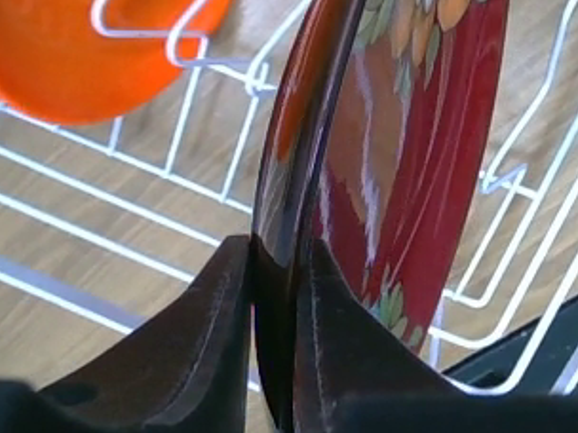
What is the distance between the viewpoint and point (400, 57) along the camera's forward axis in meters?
0.167

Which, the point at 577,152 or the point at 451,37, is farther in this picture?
the point at 577,152

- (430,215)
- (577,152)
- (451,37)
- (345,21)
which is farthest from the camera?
(577,152)

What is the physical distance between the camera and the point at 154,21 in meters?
0.296

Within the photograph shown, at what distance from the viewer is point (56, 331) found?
1.468ft

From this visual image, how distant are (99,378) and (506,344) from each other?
13.09 inches

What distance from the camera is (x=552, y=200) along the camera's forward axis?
1.134ft

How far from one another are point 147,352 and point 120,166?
311 mm

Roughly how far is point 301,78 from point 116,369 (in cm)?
6.0

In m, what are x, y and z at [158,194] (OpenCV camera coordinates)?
(-0.068, -0.012, 0.390)

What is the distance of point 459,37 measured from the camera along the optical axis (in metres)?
0.197

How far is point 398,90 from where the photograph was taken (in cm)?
17.1

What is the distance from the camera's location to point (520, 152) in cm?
33.8

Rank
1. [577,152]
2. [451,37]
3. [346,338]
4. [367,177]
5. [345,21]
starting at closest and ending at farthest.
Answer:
[346,338], [345,21], [367,177], [451,37], [577,152]

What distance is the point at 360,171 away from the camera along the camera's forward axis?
163 mm

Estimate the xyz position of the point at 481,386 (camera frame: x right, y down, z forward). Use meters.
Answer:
(0.099, 0.087, 0.388)

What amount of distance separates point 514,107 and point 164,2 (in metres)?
0.160

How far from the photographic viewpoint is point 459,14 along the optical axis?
7.58 inches

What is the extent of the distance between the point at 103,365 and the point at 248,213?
0.298 meters

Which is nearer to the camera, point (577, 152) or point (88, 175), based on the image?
point (577, 152)

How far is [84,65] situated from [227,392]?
0.206 m

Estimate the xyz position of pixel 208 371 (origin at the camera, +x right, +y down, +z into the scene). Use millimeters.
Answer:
(-9, 17, 86)

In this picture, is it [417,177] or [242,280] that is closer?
[242,280]
